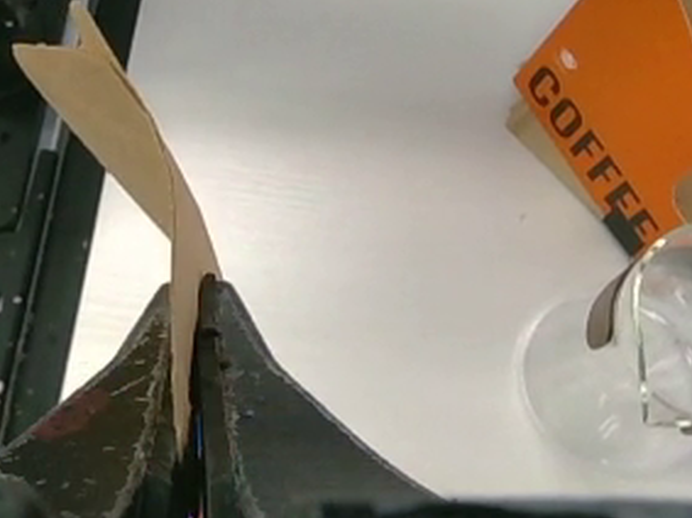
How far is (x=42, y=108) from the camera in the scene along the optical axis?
19.46 inches

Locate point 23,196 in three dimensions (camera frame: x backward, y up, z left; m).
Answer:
(-0.479, 0.032, 0.167)

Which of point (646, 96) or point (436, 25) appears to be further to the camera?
point (436, 25)

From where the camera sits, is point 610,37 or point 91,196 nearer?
point 610,37

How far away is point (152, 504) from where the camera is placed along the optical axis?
0.071m

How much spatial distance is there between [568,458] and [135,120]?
36.8cm

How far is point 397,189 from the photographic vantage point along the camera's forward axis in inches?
19.96

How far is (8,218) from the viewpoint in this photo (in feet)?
1.553

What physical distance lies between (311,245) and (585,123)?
148 millimetres

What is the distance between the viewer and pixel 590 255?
0.506m

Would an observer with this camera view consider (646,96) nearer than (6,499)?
No

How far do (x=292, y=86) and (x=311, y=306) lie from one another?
123 mm

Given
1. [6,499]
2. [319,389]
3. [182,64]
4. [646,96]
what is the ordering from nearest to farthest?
[6,499]
[646,96]
[319,389]
[182,64]

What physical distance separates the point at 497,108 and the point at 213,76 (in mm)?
154

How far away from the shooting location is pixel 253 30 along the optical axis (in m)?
0.527

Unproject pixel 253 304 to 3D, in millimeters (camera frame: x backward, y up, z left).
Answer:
(-484, -22, 47)

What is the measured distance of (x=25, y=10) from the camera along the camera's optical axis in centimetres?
40.9

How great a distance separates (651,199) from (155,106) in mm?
254

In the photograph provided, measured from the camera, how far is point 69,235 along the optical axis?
488 millimetres

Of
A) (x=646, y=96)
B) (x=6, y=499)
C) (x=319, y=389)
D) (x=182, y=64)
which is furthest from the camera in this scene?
(x=182, y=64)

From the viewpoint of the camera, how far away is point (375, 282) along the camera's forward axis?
49.2 centimetres

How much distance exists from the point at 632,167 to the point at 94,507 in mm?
432

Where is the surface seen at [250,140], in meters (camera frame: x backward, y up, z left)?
(-0.508, 0.064, 0.051)
